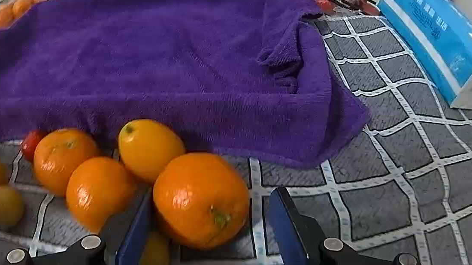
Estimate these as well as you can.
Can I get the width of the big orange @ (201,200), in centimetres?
3.8 cm.
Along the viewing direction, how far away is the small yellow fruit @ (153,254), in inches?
4.0 in.
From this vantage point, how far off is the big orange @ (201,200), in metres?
0.098 m.
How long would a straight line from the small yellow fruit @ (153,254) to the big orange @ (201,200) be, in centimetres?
3.4 cm.
